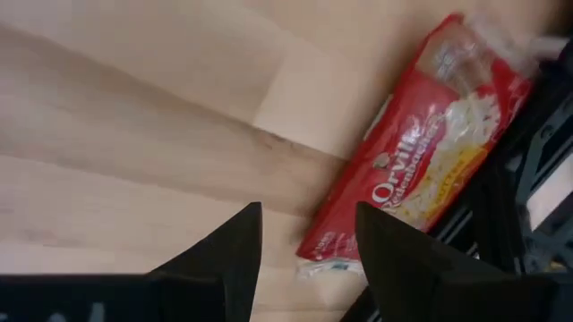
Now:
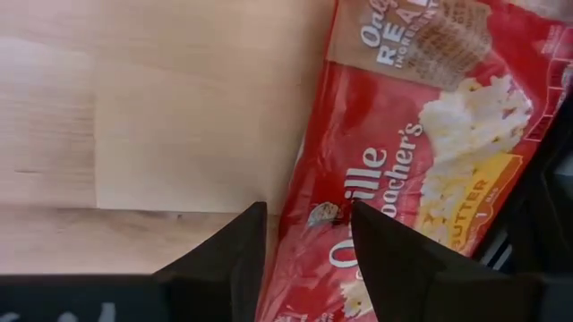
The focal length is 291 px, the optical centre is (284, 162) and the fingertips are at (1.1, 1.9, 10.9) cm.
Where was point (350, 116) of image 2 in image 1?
[414, 103]
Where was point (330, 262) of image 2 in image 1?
[372, 196]
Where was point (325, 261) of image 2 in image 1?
[369, 194]
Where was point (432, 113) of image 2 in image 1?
[453, 108]
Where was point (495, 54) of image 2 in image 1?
[492, 83]
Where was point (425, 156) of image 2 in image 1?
[440, 135]
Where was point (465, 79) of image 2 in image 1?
[473, 92]
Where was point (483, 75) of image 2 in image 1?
[482, 92]
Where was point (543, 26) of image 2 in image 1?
[511, 75]
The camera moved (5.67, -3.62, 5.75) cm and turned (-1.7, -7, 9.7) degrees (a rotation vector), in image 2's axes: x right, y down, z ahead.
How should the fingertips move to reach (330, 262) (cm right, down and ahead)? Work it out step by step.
In image 1: (372, 196)
Lens distortion: small
With the camera's turn undone = (372, 196) rotated by (1.7, 7, -9.7) degrees = (416, 170)
Disparity in y = 170 - 262 = -92 px
Pixels from centre = 170 - 162 = 8 px
Depth = (focal length * move down - pixels from centre * move ahead) / disparity = (291 * (-3.62) - 8 * 5.75) / (-92) = (-1053.42 - 46) / (-92) = -1099.42 / (-92) = 12.0 cm
Right of the camera = (x - centre x) * depth / focal length = (330 - 284) * 12.0 / 291 = 1.9 cm
Down from the camera = (y - centre y) * depth / focal length = (262 - 162) * 12.0 / 291 = 4.1 cm
From the fingertips = (right, down, depth) - fingertips = (1.9, 4.1, 12.0) - (1.1, 1.9, 10.9) = (0.8, 2.2, 1.1) cm
Between the fingers? no
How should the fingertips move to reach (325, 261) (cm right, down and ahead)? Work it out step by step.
In image 1: (369, 194)
Lens distortion: small
With the camera's turn undone = (369, 194) rotated by (1.7, 7, -9.7) degrees = (413, 168)
Disparity in y = 168 - 261 = -93 px
Pixels from centre = 168 - 162 = 6 px
Depth = (focal length * move down - pixels from centre * move ahead) / disparity = (291 * (-3.62) - 6 * 5.75) / (-93) = (-1053.42 - 34.5) / (-93) = -1087.92 / (-93) = 11.7 cm
Right of the camera = (x - centre x) * depth / focal length = (325 - 284) * 11.7 / 291 = 1.6 cm
Down from the camera = (y - centre y) * depth / focal length = (261 - 162) * 11.7 / 291 = 4.0 cm
From the fingertips = (right, down, depth) - fingertips = (1.6, 4.0, 11.7) - (1.1, 1.9, 10.9) = (0.5, 2.1, 0.8) cm
Between the fingers? no
